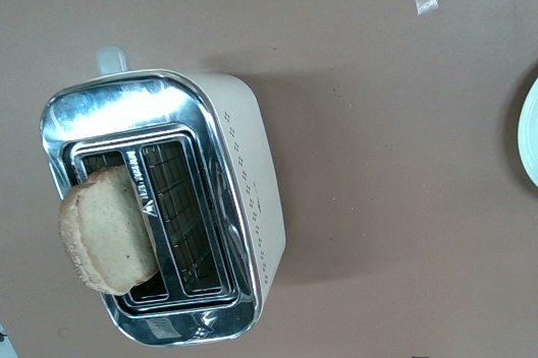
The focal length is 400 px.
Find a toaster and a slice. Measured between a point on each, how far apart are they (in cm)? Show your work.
Toaster: at (187, 133), depth ≈ 31.1 cm
Slice: at (104, 234), depth ≈ 31.9 cm
Offset in the image plane ≈ 10.7 cm
Depth offset = 31.9 − 31.1 = 0.8 cm
Distance = √(offset in the image plane² + depth offset²) = √(10.7² + 0.8²) = 10.7 cm
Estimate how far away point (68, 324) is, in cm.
60.6
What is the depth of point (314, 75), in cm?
46.7
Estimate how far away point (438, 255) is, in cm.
53.5
